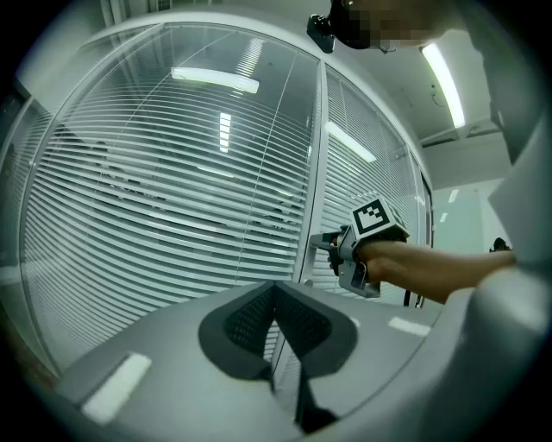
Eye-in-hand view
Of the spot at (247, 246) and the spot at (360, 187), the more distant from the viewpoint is the spot at (360, 187).
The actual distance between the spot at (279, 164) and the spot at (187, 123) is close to 0.273 m.
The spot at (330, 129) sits 0.438 m from the camera.
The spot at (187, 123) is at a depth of 0.251 m.
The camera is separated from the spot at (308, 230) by 0.343 m.
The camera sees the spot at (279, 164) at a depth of 0.345 m.
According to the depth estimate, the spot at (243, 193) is 0.305 m from the camera.
